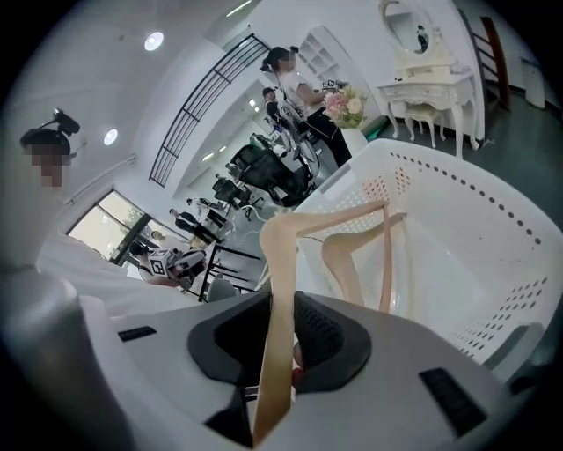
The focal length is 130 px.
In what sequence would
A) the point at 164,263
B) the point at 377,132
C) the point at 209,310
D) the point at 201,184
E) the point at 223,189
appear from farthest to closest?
the point at 201,184 → the point at 223,189 → the point at 377,132 → the point at 164,263 → the point at 209,310

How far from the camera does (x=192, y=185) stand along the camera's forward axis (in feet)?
15.728

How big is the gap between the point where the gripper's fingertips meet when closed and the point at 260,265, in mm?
1931

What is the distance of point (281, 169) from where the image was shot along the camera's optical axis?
1.255 metres

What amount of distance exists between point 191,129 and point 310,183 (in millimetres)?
4340

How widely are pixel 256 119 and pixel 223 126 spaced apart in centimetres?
118.3

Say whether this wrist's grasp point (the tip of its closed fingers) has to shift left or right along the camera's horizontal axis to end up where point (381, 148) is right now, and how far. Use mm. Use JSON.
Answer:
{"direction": "right", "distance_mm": 203}

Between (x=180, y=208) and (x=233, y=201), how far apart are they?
11.302ft

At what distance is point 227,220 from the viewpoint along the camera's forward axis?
4668 mm

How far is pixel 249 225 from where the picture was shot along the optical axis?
9.921 ft

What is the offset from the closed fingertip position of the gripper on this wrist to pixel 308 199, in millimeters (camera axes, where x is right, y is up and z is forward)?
(61, 110, 164)

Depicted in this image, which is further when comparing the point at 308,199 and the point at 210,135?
the point at 210,135

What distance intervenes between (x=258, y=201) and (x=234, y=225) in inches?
42.87

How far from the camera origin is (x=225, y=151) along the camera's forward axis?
173.94 inches

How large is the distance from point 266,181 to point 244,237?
177.7cm

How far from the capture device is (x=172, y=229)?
157.91 inches

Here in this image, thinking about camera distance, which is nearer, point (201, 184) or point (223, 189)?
point (223, 189)

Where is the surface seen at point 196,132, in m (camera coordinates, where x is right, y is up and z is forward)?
(-2.678, 2.948, 3.207)

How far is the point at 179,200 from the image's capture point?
4.560 meters

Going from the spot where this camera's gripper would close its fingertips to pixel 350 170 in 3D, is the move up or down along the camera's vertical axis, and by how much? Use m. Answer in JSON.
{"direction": "up", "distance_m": 0.168}

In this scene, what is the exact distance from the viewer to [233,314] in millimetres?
68

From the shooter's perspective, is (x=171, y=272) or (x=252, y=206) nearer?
(x=171, y=272)

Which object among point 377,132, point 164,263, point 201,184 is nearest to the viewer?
point 164,263

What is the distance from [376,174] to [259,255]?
6.614 ft

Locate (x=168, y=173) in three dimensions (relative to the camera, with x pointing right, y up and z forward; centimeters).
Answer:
(-420.8, 199.3, 382.4)

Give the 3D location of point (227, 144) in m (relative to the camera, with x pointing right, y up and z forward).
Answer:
(-2.055, 3.066, 4.299)

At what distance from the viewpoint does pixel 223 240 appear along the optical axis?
12.598 feet
